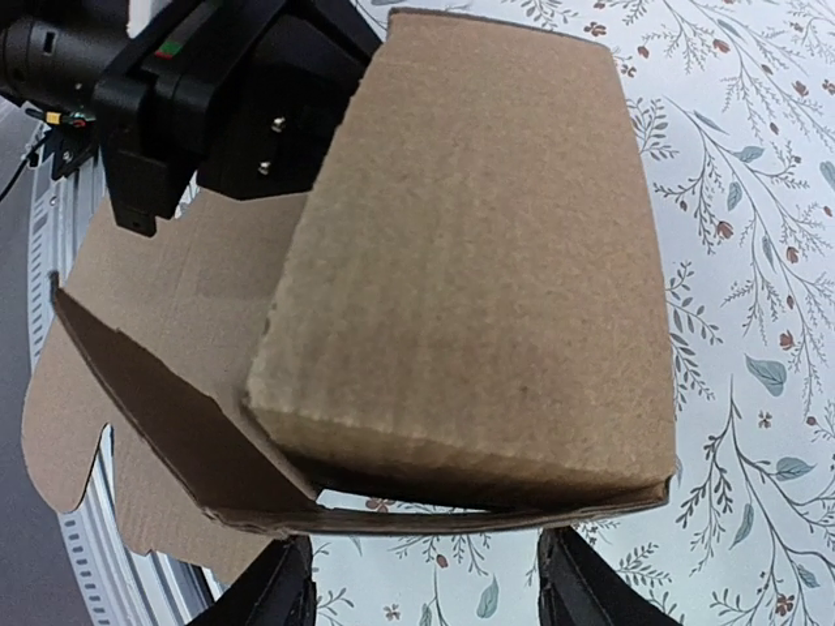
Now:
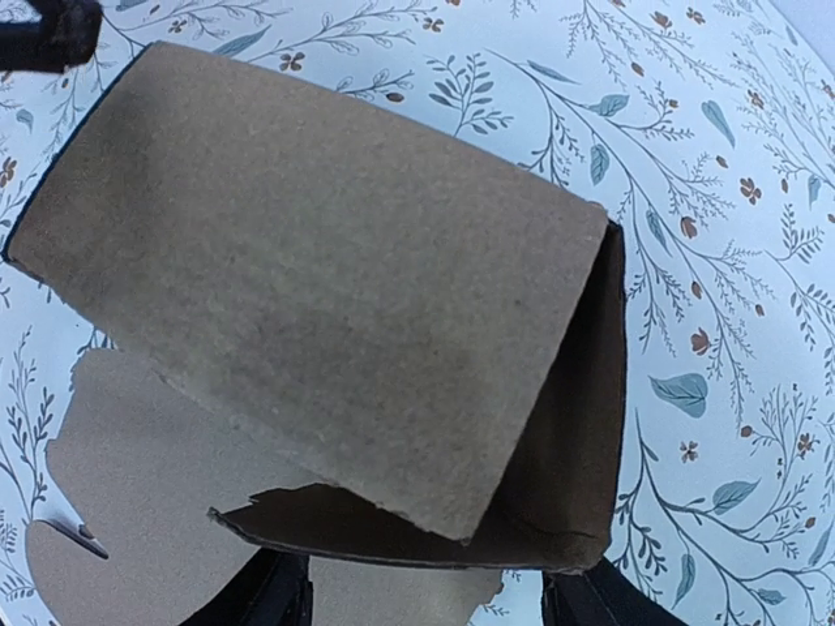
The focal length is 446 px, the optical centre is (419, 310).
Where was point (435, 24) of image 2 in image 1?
[630, 70]
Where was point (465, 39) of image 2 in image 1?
[650, 86]
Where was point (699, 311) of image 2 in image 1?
[790, 318]
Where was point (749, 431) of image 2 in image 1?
[813, 421]
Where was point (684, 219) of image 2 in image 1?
[790, 248]
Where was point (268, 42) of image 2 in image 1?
hidden
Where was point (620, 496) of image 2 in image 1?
[709, 436]
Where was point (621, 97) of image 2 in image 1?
[758, 149]
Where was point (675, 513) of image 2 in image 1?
[746, 465]
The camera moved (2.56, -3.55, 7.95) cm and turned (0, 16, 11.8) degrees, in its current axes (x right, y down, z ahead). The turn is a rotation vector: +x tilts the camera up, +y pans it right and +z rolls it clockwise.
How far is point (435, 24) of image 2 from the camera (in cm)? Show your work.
Match in image 1: (630, 70)
Lens distortion: too large to triangulate
Estimated depth ≈ 20.1 cm
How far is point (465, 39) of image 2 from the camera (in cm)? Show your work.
Match in image 1: (650, 86)
Lens distortion: too large to triangulate
Estimated depth ≈ 20.0 cm
